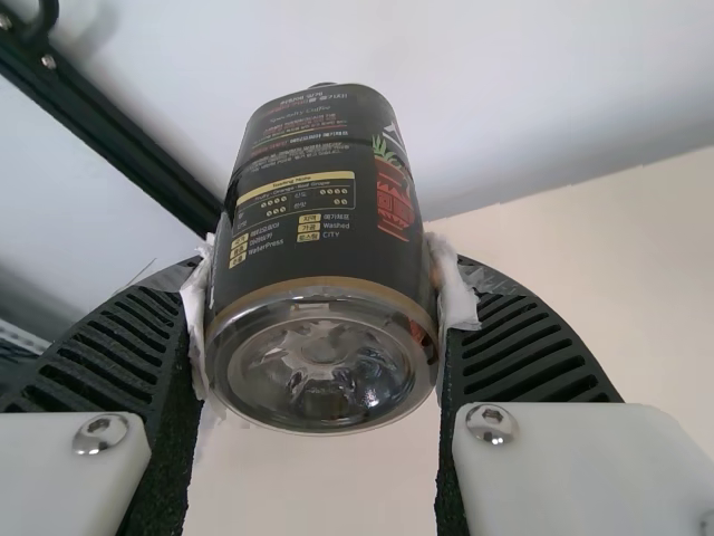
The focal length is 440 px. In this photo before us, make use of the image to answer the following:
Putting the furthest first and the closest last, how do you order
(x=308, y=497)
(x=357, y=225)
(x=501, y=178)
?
(x=501, y=178) > (x=308, y=497) > (x=357, y=225)

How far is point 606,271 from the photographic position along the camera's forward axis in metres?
0.331

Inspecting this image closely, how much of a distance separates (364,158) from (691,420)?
0.265 metres

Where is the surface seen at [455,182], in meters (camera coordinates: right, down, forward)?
(0.108, -0.094, 0.484)

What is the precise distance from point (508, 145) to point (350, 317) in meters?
0.401

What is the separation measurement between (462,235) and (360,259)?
35.8 centimetres

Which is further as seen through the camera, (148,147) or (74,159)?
(74,159)

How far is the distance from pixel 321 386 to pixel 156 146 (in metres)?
0.510

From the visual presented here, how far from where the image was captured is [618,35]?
34.0 centimetres

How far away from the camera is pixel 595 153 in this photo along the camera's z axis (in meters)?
0.420

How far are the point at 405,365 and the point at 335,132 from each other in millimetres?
64

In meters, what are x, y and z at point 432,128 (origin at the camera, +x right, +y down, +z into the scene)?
(0.075, -0.139, 0.440)

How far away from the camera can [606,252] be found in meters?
0.340

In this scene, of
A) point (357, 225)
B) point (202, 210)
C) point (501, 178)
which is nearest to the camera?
point (357, 225)

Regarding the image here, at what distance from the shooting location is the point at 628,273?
1.053ft

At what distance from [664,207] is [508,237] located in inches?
4.76

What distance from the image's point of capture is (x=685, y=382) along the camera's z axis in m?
0.264

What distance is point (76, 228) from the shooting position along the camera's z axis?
0.732m

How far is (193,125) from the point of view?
1.647 ft

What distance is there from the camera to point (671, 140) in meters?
0.394

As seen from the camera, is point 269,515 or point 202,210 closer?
point 269,515

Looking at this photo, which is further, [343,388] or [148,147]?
[148,147]

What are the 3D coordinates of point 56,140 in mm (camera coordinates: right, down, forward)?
(-394, -166, 566)
